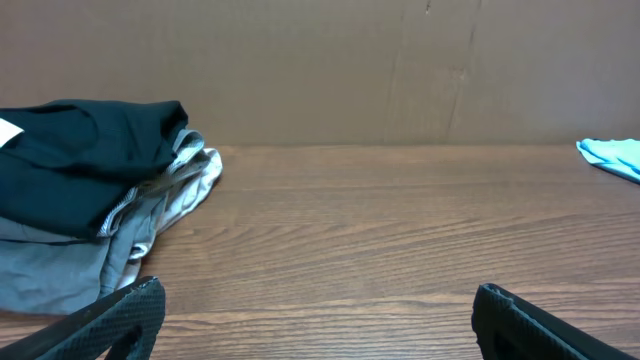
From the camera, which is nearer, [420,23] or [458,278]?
[458,278]

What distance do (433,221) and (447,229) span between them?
21 millimetres

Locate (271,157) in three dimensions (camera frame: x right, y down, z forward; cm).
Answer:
(-8.8, -4.1, 57.6)

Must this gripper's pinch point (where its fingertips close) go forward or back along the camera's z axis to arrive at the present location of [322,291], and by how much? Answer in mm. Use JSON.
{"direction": "forward", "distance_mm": 222}

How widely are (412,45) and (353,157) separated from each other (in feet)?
0.74

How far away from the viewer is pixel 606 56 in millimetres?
647

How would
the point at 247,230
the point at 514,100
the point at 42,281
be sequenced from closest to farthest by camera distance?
the point at 42,281 → the point at 247,230 → the point at 514,100

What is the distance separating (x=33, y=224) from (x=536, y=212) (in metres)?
0.57

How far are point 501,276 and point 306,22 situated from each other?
460 mm

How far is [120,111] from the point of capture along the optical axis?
1.103 feet

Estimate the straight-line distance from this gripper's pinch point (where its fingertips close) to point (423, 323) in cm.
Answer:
23.8

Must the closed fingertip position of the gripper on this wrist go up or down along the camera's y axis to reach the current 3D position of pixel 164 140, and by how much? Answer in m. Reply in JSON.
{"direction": "up", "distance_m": 0.077}

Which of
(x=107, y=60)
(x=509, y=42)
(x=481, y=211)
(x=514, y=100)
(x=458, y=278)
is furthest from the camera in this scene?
(x=514, y=100)

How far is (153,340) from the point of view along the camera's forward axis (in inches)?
3.57

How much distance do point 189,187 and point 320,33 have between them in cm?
32.9

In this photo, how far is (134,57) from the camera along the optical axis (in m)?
0.52

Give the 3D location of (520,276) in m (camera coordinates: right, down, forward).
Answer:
(0.217, 0.104, 0.350)

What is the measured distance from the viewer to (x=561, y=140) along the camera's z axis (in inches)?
28.75

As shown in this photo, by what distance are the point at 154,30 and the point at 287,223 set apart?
14.64 inches

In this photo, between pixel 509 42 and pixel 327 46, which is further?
pixel 509 42

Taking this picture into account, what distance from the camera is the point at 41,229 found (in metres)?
0.25

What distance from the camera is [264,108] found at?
0.59m

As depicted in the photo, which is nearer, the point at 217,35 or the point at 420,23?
the point at 217,35

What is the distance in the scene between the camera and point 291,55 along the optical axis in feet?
1.81

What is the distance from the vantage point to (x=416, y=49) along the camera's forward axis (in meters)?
0.58

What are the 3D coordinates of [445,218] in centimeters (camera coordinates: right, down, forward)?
(16.8, 5.1, 44.0)

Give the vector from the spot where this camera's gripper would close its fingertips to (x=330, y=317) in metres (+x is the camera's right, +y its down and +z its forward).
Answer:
(0.009, 0.089, 0.196)
